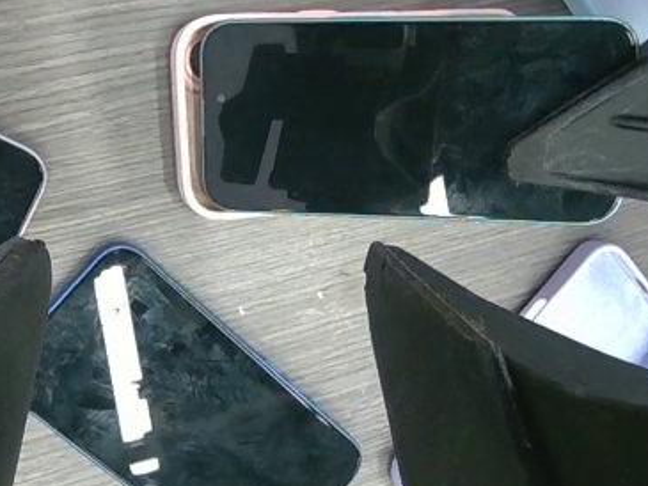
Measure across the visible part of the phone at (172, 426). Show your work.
Physical size ≈ 7.0 cm
Endpoints: (125, 483), (242, 345)
Size in pixels = sqrt((242 - 125)^2 + (483 - 345)^2) = 181 px
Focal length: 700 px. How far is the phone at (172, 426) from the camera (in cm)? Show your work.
Depth = focal length * physical size / size in pixels = 700 * 7.0 / 181 = 27.1 cm
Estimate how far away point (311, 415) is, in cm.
28.6
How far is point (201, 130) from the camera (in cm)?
25.7
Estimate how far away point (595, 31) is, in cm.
22.6
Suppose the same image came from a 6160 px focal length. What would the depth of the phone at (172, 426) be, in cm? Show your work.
Depth = focal length * physical size / size in pixels = 6160 * 7.0 / 181 = 238.2 cm
